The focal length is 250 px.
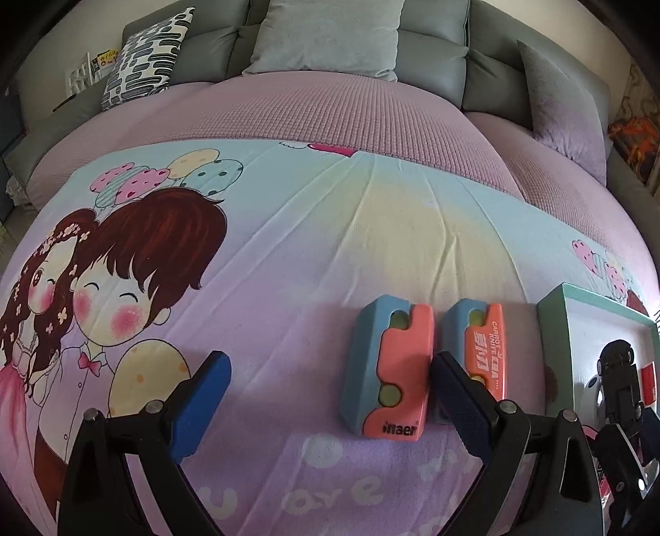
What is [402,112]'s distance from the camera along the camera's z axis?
1.092 feet

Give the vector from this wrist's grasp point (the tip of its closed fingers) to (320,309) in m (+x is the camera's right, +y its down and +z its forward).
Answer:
(-0.004, -0.021, 0.005)

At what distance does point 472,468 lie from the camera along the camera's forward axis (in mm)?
92

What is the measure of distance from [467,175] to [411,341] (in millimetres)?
263

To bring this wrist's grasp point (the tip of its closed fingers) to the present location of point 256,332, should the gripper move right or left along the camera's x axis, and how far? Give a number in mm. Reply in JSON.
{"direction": "left", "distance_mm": 37}

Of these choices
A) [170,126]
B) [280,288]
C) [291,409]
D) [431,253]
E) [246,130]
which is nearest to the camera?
[291,409]

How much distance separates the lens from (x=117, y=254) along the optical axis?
5.60 inches

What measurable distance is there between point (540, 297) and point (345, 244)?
0.530 ft

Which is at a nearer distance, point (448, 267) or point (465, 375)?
point (465, 375)

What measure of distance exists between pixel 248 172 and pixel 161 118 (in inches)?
14.23

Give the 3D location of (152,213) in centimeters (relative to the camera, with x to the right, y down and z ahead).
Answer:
(-14.5, -5.8, 16.6)

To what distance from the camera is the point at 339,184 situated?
0.195m

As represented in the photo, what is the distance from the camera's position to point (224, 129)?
28.1cm

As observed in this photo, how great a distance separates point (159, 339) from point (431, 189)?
0.785 feet

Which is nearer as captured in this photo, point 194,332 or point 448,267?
point 194,332

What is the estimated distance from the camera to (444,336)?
0.407 ft

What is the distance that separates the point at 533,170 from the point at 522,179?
0.048m

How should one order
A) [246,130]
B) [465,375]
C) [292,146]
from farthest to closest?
[246,130] → [292,146] → [465,375]

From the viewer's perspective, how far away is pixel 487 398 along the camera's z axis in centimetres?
7.0

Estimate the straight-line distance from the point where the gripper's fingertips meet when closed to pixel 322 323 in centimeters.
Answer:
1.4

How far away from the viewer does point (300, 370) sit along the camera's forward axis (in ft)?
0.389

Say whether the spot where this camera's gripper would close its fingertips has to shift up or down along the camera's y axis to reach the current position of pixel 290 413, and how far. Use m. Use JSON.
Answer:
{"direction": "down", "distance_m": 0.026}

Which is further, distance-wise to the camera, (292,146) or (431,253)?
(292,146)

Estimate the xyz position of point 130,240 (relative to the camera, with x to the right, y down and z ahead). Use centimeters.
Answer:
(-15.3, -3.4, 15.0)

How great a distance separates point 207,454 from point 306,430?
0.052 m

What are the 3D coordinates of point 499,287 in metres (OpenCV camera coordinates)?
(0.121, 0.003, 0.151)

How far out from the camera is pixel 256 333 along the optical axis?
0.126m
